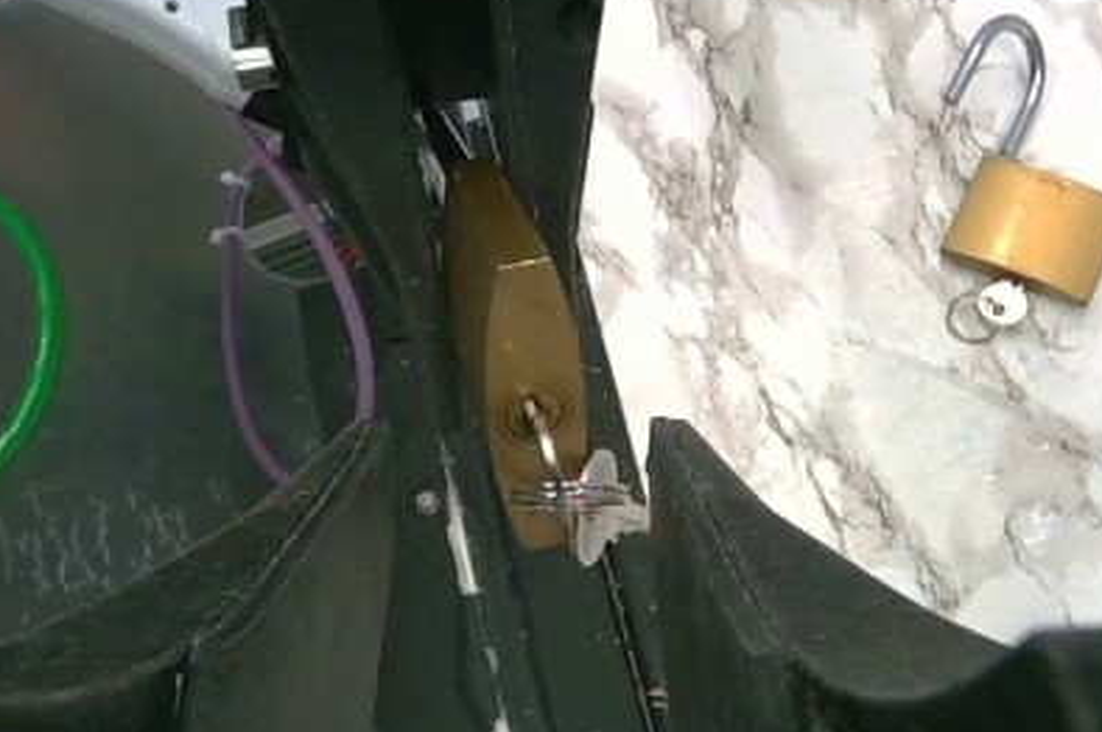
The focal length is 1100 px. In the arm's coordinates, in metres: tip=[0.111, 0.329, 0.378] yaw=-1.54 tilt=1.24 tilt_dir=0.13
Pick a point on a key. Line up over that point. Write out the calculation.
Key: at (577, 498)
Where the gripper would land: (577, 487)
Offset right in the image ≈ 0.000 m
Offset up in the image ≈ -0.002 m
Image right, in the arm's axes = (cos(yaw), sin(yaw)) = (cos(-1.54), sin(-1.54)) = (0.031, -1.000)
Image up, in the arm's axes = (-sin(yaw), cos(yaw)) = (1.000, 0.031)
Move = offset right * image right + offset up * image up = 0.000 * (0.031, -1.000) + (-0.002) * (1.000, 0.031) = (-0.002, 0.000) m
Goal = tip + move = (0.111, 0.329) + (-0.002, 0.000) = (0.109, 0.329) m
Distance to move = sqrt((-0.002)^2 + 0.000^2) = 0.002 m
Lined up before the move (within 0.02 m)? 0.002 < 0.02, so yes
